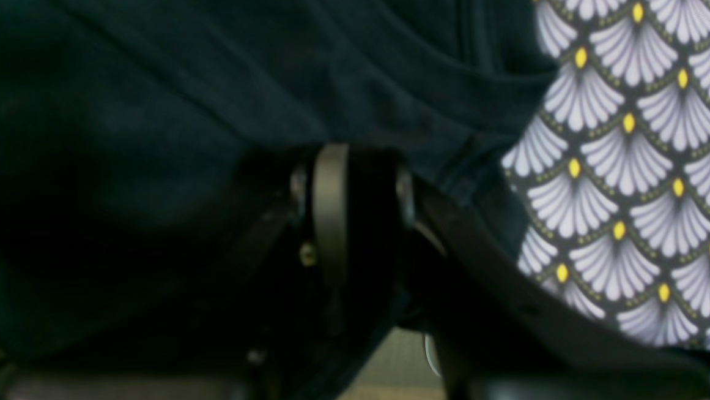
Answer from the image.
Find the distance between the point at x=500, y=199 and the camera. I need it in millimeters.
117mm.
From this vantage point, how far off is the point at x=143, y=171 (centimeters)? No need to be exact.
10cm.
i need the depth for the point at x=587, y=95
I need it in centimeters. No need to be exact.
12cm.
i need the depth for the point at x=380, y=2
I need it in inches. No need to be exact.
4in.
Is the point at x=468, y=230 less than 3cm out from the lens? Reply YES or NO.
NO.
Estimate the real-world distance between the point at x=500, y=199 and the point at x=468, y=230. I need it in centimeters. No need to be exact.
5cm.
